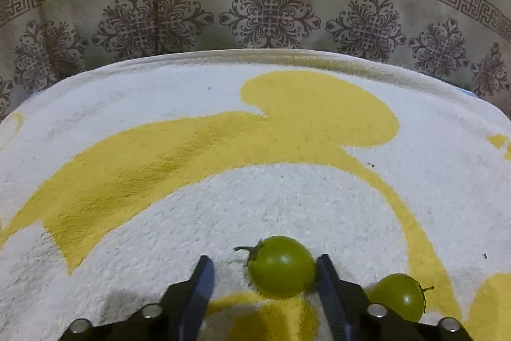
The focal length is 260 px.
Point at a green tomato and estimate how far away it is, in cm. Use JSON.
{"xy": [279, 265], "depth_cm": 10.8}
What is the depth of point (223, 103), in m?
0.21
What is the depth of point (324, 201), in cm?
15.4
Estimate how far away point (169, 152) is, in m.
0.16
